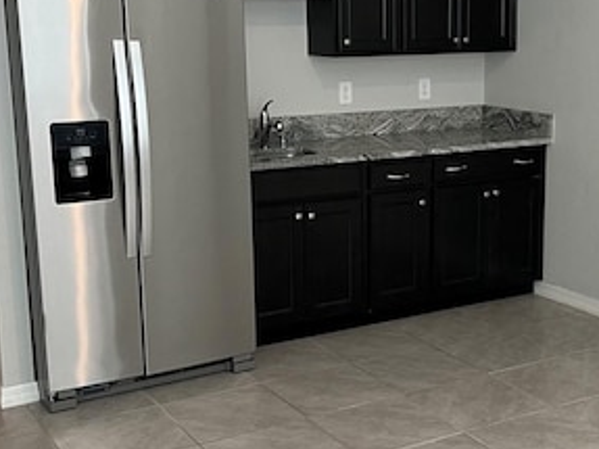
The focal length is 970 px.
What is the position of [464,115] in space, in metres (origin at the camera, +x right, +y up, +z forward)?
(0.97, 0.64, 5.62)

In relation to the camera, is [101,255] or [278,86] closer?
[101,255]

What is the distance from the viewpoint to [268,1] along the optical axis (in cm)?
498

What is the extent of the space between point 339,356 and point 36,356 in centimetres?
131

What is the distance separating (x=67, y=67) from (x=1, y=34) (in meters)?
0.34

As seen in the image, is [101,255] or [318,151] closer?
[101,255]

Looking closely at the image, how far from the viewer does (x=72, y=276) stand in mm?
3993

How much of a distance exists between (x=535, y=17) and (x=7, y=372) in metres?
3.18

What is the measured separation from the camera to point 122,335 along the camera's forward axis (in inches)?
162

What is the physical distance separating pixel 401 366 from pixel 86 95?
1.78m

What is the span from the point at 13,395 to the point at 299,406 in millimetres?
1175

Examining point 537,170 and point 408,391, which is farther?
point 537,170

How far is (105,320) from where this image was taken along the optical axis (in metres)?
4.08

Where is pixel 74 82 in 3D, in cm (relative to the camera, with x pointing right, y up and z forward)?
(-85, 54, 383)

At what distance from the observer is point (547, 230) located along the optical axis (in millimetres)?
5284

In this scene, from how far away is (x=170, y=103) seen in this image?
4001 mm

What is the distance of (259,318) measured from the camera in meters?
4.66

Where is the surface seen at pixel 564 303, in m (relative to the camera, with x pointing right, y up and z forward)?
(1.44, -0.43, 5.17)

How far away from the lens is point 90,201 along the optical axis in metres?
3.97

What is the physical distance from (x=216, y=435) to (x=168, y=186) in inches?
40.4

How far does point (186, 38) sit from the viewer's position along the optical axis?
156 inches
